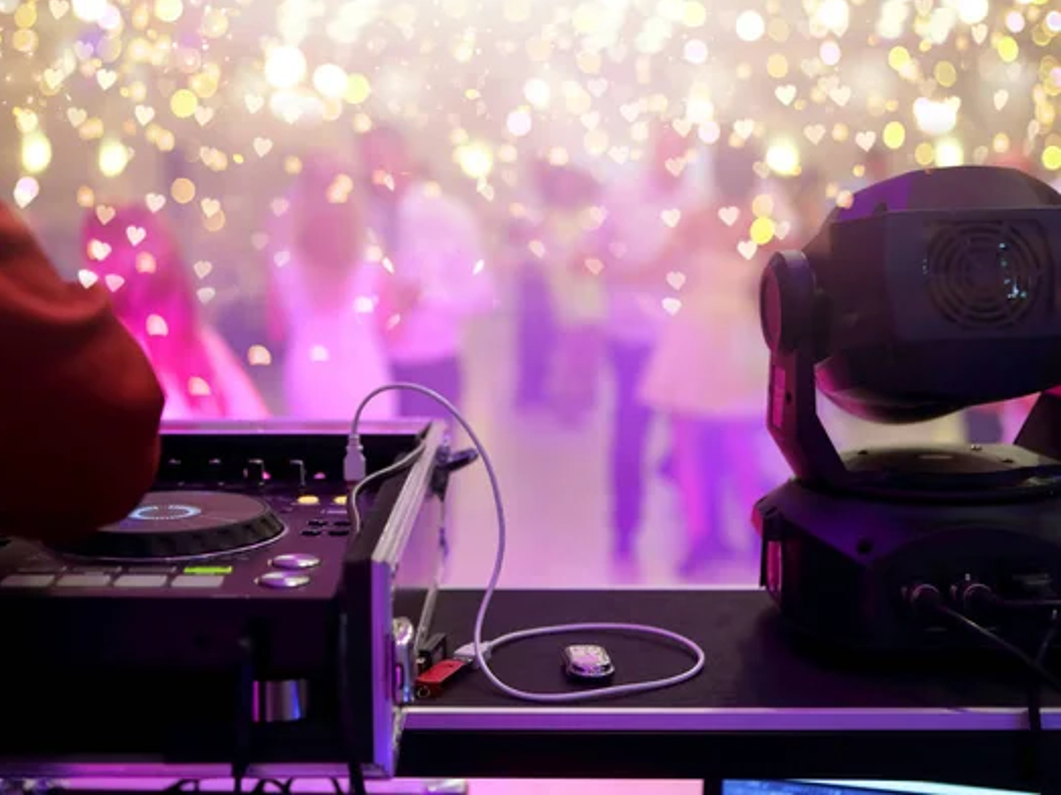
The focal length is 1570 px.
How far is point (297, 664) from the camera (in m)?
1.15
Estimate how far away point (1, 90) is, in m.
1.89
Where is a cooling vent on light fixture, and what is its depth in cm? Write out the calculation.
Pixel: (986, 272)
Edge pixels: (926, 272), (1049, 272)
Apparent size = 1049 - 926 = 123 px
Actual size ~ 10.8 cm
Depth = focal length * actual size / apparent size = 1570 * 10.8 / 123 = 137.9 cm
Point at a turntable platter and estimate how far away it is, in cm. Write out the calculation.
Pixel: (181, 528)
Edge pixels: (51, 546), (276, 516)
Apparent size = sqrt((276 - 51)**2 + (546 - 516)**2) = 227 px
Actual size ~ 18.2 cm
Depth = focal length * actual size / apparent size = 1570 * 18.2 / 227 = 125.9 cm
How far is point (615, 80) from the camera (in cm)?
183.8
